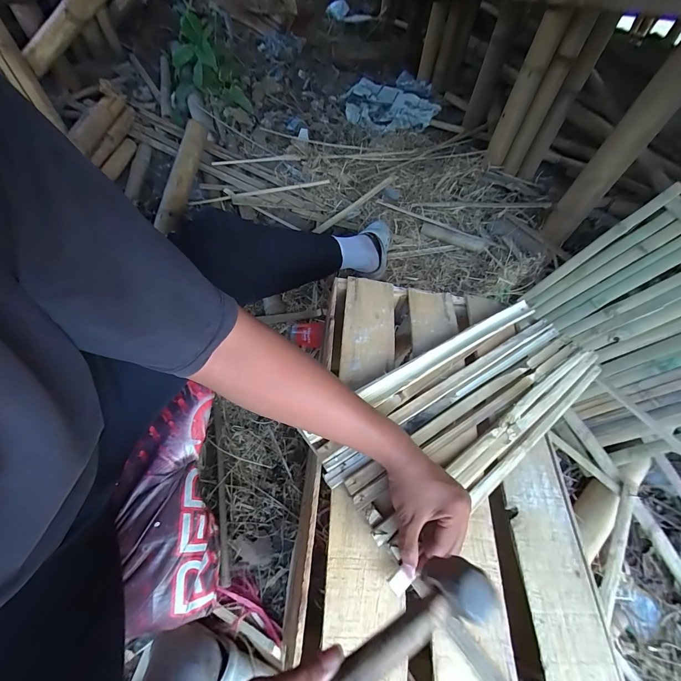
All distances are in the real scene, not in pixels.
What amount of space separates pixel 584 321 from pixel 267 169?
3.772 feet

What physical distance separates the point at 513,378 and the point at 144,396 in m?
0.607

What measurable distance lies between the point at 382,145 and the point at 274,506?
1488 millimetres

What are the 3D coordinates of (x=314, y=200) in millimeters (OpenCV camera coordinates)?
(-95, -515, 1169)

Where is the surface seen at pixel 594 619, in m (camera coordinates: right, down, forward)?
(0.302, 0.331, 0.376)

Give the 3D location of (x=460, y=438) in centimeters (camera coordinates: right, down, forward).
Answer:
(17.6, 14.4, 46.6)

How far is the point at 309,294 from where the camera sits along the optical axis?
3.260 feet

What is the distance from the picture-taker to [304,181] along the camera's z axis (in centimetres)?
116.4

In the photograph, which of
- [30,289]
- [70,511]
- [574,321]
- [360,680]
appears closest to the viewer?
[30,289]

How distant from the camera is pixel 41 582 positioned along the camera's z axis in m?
0.367

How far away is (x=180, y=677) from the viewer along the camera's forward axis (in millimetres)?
456

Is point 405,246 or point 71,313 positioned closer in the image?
point 71,313

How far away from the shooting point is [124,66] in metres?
1.406

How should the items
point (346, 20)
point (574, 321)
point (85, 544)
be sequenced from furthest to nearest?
point (346, 20) > point (574, 321) > point (85, 544)

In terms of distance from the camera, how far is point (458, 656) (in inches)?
13.36

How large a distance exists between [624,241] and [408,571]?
2.896 feet

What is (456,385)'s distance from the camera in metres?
0.511

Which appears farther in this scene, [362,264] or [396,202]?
[396,202]

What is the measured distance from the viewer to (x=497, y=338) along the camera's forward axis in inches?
22.59

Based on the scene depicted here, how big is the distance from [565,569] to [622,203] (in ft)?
4.605

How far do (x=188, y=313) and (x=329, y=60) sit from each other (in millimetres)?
2093

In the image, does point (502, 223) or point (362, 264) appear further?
point (502, 223)

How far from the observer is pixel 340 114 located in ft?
5.074
